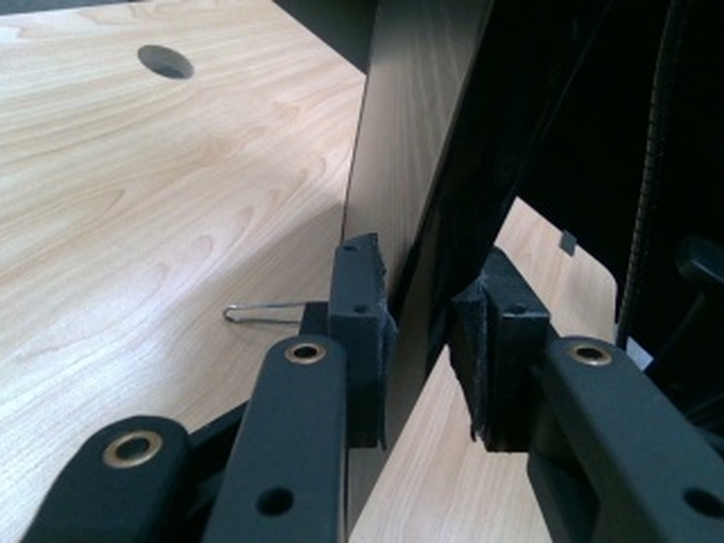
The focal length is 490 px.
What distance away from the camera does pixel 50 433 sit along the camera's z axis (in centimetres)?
22.9

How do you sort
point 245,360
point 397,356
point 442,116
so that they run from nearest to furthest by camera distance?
1. point 442,116
2. point 397,356
3. point 245,360

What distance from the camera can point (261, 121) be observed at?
0.46m

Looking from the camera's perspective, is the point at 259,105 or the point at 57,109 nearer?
the point at 57,109

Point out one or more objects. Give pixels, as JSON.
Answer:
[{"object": "board", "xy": [408, 148]}]

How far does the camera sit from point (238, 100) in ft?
1.52

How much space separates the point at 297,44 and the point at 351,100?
0.340 feet

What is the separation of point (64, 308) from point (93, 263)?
0.115 ft

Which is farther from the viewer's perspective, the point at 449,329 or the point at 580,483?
the point at 449,329

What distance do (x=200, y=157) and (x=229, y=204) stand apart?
0.169 ft

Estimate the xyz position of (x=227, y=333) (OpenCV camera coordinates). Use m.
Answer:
(-0.083, 0.039, 0.306)

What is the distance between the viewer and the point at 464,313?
0.282ft

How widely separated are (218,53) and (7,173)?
26.3cm

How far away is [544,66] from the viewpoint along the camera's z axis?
64 millimetres

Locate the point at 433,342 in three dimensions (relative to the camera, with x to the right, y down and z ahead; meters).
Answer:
(0.013, 0.013, 0.093)

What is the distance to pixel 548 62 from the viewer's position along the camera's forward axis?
2.51 inches

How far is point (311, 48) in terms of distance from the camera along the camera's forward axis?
60.1cm

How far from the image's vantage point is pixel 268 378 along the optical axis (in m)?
0.07
